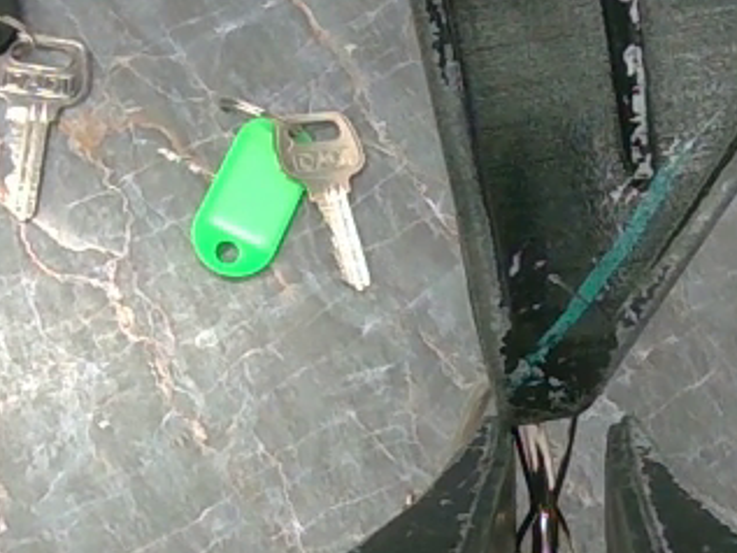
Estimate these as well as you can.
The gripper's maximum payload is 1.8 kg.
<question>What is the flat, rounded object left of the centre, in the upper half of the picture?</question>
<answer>It is a green plastic key tag with a small hole at one end.</answer>
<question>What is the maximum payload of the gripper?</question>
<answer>The gripper's maximum payload is 1.8 kg.</answer>
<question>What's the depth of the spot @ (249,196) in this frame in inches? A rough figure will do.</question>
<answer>About 11 inches</answer>
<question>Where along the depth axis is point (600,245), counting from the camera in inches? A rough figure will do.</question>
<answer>About 5 inches</answer>
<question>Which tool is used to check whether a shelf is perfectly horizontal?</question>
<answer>A spirit level</answer>
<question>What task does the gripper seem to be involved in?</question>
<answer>It seems to be reaching over a surface to pick up or sort keys.</answer>
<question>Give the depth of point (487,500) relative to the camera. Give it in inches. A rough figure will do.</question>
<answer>About 4 inches</answer>
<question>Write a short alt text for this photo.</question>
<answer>Two silver keys, one with a bright green tag, lie on a grey marbled surface beside a worn dark gripper.</answer>
